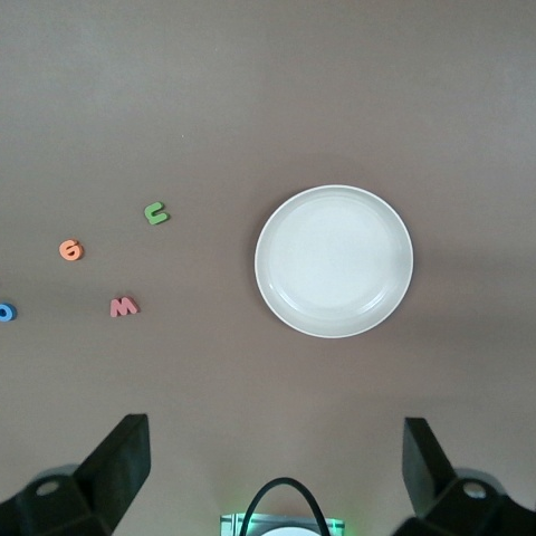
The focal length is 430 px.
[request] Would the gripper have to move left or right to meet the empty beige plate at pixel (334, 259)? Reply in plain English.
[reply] The empty beige plate at pixel (334, 259) is positioned to the gripper's right.
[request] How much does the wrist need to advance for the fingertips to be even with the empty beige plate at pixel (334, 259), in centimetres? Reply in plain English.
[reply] The approach-axis offset between the TCP and the empty beige plate at pixel (334, 259) is 40 cm.
